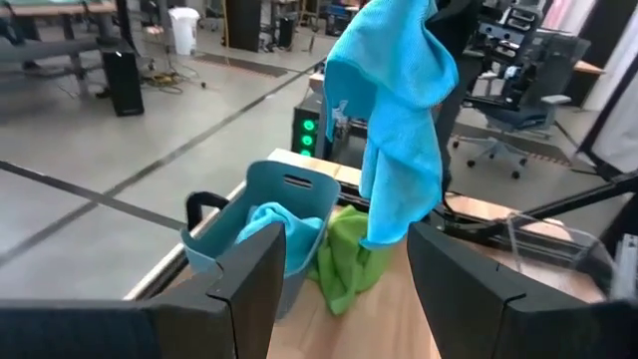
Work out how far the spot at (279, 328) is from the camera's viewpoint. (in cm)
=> about 47.3 cm
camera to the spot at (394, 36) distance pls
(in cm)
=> about 30.2 cm
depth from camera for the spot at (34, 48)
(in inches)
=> about 106.7 in
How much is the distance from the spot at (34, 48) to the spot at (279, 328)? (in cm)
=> about 352.5 cm
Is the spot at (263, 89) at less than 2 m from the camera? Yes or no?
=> no
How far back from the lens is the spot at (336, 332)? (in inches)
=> about 18.9 in
